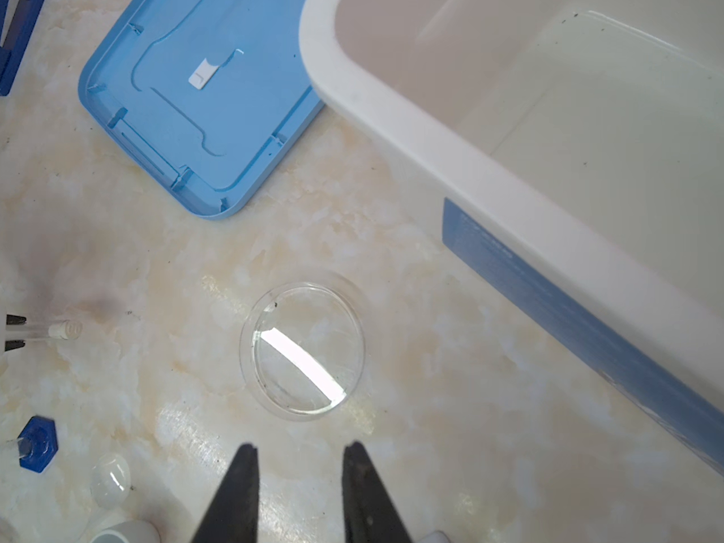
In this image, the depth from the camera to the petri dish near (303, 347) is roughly 28.4 cm.
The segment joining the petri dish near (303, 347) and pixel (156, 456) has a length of 14.4 cm.
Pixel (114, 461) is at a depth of 28.8 cm.
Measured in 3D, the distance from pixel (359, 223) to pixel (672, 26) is 22.8 cm.
